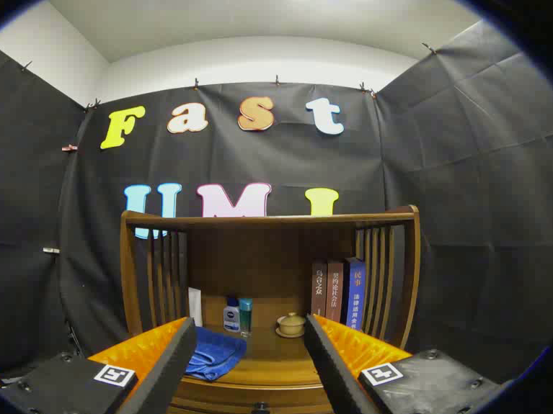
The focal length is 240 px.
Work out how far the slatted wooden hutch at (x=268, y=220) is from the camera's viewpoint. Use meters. 0.456
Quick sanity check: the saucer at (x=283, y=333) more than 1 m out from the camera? no
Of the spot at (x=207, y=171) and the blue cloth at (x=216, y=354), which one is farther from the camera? spot at (x=207, y=171)
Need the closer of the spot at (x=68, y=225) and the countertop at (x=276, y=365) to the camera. countertop at (x=276, y=365)
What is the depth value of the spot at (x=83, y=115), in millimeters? 1320
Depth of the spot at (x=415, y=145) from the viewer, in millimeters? 1129
